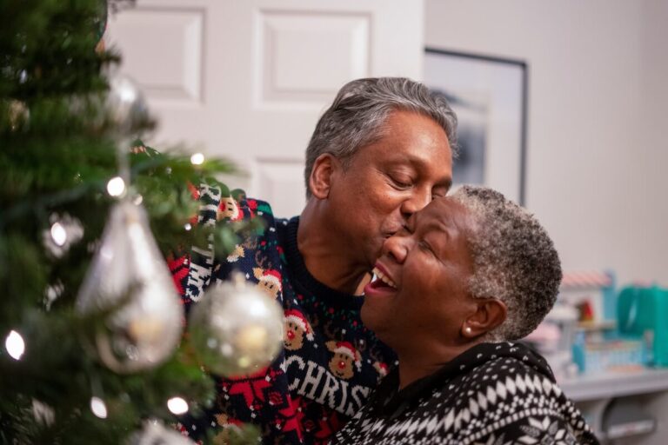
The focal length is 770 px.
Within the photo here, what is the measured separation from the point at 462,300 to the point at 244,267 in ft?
1.29

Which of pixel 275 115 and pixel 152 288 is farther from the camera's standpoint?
pixel 275 115

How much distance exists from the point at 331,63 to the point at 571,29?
1831 millimetres

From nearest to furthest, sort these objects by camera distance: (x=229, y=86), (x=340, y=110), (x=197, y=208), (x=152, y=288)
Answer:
(x=152, y=288) → (x=197, y=208) → (x=340, y=110) → (x=229, y=86)

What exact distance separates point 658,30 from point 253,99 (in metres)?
2.46

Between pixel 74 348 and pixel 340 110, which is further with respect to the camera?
pixel 340 110

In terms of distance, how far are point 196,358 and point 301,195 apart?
1.62 metres

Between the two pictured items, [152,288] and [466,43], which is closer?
[152,288]

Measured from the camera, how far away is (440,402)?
1.03m

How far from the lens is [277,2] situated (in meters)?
2.18

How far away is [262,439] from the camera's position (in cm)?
123

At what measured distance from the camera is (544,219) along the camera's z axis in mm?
3543

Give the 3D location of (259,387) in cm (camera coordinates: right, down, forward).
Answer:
(-12, 27, 125)

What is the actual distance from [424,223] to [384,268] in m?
0.10

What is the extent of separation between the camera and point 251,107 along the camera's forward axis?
7.11 ft

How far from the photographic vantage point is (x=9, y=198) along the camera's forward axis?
1.53ft

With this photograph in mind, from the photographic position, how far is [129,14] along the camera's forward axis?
2162 mm

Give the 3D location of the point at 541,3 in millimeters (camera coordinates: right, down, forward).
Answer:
(944, -1000, 3508)

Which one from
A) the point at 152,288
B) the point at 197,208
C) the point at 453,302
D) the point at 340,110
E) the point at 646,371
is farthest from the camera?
the point at 646,371

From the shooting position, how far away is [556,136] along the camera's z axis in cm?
355

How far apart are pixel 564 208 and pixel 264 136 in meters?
1.91

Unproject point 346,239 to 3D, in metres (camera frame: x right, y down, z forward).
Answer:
(0.02, 0.03, 1.41)

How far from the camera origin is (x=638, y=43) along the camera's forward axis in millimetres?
3785
